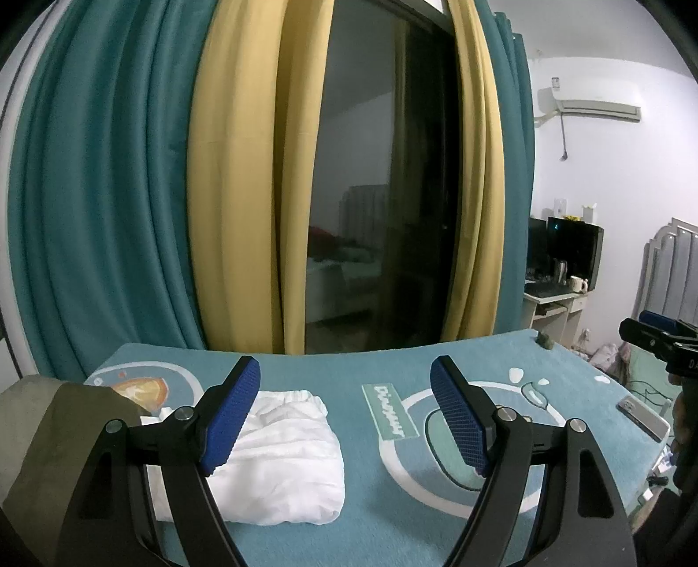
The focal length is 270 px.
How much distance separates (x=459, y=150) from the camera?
93.9cm

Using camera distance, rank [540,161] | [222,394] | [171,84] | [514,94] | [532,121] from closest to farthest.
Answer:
[222,394]
[171,84]
[514,94]
[532,121]
[540,161]

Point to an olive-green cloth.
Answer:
[53,438]

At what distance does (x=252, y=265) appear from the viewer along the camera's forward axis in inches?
22.38

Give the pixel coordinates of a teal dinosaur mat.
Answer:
(358,526)

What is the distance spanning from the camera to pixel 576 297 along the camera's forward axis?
1.182 meters

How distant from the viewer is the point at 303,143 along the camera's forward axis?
1.635 ft

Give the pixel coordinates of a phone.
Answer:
(642, 414)

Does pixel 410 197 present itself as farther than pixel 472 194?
Yes

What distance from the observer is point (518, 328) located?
1127 mm

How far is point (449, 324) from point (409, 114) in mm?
945

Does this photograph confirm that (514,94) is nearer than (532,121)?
Yes

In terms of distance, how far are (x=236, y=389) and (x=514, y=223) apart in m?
1.226

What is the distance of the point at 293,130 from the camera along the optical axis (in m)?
0.497

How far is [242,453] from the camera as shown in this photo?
10.48 inches

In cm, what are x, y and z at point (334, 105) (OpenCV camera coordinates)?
(-5.1, -65.8, 84.8)

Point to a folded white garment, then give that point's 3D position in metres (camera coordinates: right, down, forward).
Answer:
(283,460), at (-0.075, 0.203, 0.258)

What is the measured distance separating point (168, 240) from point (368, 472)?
0.545 metres

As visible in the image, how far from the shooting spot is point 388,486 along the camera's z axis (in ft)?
0.927

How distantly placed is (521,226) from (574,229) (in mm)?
707

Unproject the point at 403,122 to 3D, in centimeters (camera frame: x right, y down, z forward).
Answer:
(24.5, -71.0, 103.6)
